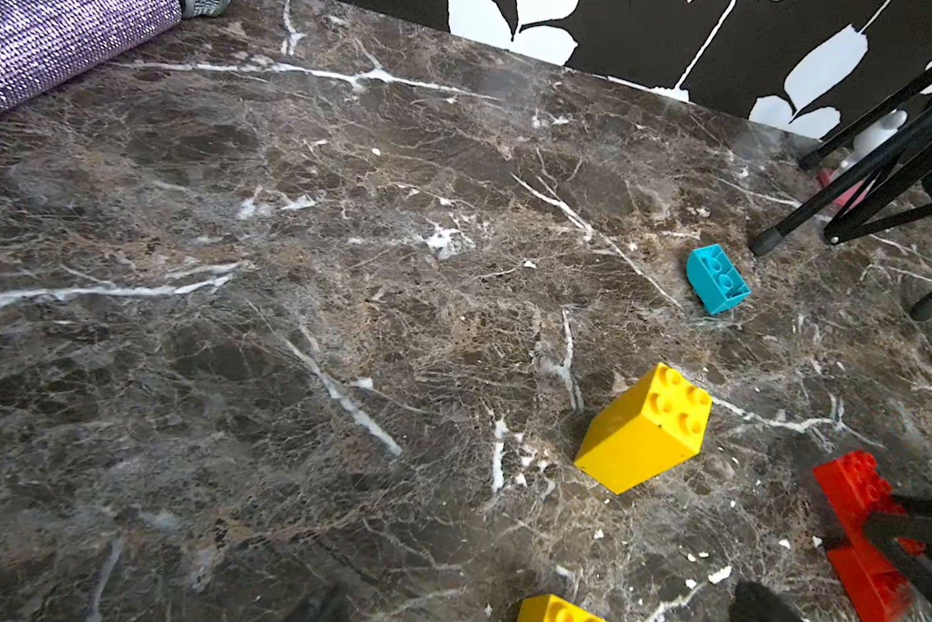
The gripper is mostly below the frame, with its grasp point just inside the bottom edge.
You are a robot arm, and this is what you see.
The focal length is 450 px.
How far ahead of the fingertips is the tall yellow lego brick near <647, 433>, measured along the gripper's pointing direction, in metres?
Approx. 0.108 metres
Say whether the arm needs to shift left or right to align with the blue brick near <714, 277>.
Right
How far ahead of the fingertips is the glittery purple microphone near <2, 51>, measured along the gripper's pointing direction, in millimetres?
Approx. 206 millimetres
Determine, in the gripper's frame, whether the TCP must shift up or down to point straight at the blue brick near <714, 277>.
Down
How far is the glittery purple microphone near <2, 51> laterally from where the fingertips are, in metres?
0.271 metres to the left
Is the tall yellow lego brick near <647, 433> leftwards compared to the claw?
No
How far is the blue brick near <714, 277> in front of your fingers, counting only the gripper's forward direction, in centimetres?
Approx. 28.9 centimetres
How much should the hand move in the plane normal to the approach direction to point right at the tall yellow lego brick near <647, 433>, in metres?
0.054 metres to the right, 0.040 metres down
